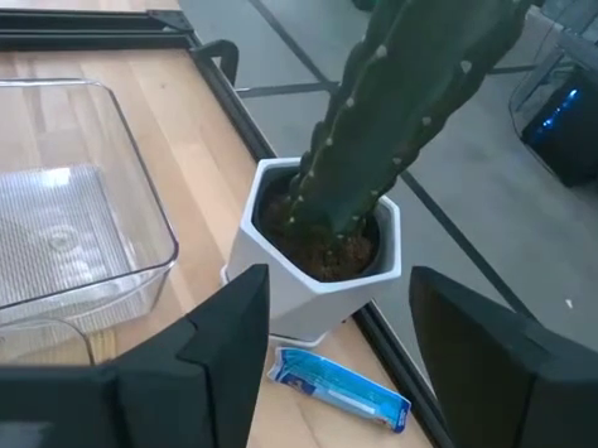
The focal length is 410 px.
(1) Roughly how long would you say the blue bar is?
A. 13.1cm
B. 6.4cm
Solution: A. 13.1cm
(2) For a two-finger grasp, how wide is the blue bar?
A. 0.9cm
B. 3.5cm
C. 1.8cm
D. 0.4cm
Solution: B. 3.5cm
